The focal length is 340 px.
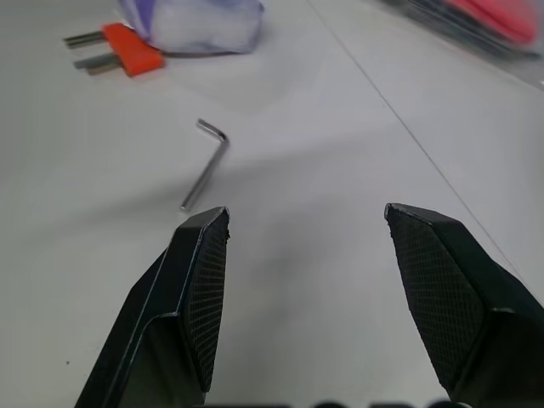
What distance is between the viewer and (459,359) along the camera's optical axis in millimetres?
65

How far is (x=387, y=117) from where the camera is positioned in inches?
12.61

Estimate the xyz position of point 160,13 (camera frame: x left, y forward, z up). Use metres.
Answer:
(0.085, 0.255, 0.148)

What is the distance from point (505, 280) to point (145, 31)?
0.281m

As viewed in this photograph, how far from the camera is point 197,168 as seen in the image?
22.1 cm

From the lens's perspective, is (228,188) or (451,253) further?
(228,188)

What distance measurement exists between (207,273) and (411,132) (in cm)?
30.4

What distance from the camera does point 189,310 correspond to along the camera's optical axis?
6.3 centimetres

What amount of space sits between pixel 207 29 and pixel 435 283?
271mm

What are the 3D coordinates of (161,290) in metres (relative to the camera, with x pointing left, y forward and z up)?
(0.021, 0.063, -0.016)

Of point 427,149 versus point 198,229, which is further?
point 427,149

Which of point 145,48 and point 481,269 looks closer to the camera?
point 481,269

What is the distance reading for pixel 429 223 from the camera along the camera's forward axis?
7.6 centimetres

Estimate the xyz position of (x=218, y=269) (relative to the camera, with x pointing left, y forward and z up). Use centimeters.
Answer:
(1.3, 8.4, -1.7)

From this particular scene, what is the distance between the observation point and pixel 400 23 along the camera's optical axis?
0.418 metres

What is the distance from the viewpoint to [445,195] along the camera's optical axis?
0.297 m

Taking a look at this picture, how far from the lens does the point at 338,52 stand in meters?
0.344

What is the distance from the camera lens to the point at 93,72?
0.761ft

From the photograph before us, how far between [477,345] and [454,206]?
266 mm

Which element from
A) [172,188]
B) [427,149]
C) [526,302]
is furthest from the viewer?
[427,149]

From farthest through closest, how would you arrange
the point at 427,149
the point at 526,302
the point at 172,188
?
the point at 427,149
the point at 172,188
the point at 526,302

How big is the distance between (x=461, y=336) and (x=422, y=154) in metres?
0.281

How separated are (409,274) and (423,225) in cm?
1.7
